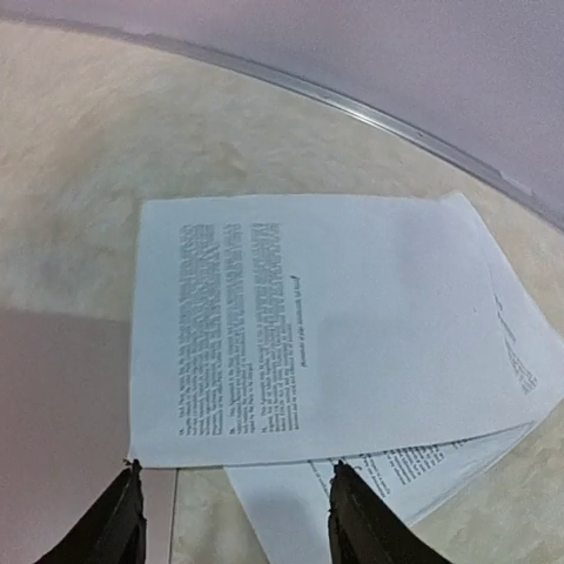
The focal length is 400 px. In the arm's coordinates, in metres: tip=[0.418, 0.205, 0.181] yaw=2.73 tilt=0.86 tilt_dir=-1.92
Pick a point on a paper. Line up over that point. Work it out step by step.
Paper: at (309, 326)
Spot straight below the gripper: (255, 464)
Error right in the picture ≈ 0.042 m
Error up in the picture ≈ 0.097 m
Picture right, in the arm's axes = (cos(yaw), sin(yaw)) = (cos(2.73), sin(2.73)) = (-0.916, 0.400)
Picture up, in the arm's axes = (-sin(yaw), cos(yaw)) = (-0.400, -0.916)
Move = error right × picture right + error up × picture up = 0.042 × (-0.916, 0.400) + 0.097 × (-0.400, -0.916) = (-0.077, -0.072) m
New position = tip + move = (0.418, 0.205) + (-0.077, -0.072) = (0.341, 0.133) m
Length of the move = √((-0.077)² + (-0.072)²) = 0.105 m
Already lined up (within 0.02 m)? 0.105 ≥ 0.02, so no
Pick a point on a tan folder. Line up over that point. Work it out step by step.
Tan folder: at (27, 387)
Spot straight below the gripper: (255, 464)
Error right in the picture ≈ -0.174 m
Error up in the picture ≈ 0.051 m
Picture right, in the arm's axes = (cos(yaw), sin(yaw)) = (cos(2.73), sin(2.73)) = (-0.916, 0.400)
Picture up, in the arm's axes = (-sin(yaw), cos(yaw)) = (-0.400, -0.916)
Move = error right × picture right + error up × picture up = -0.174 × (-0.916, 0.400) + 0.051 × (-0.400, -0.916) = (0.139, -0.116) m
New position = tip + move = (0.418, 0.205) + (0.139, -0.116) = (0.557, 0.089) m
Length of the move = √(0.139² + (-0.116)²) = 0.181 m
Already lined up (within 0.02 m)? 0.181 ≥ 0.02, so no
